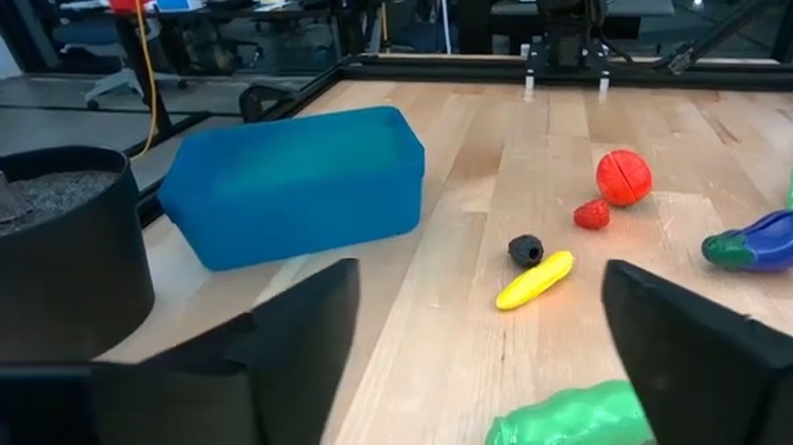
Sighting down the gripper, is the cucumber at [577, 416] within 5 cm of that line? no
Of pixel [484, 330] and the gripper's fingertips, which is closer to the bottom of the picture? pixel [484, 330]
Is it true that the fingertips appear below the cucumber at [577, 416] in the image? no
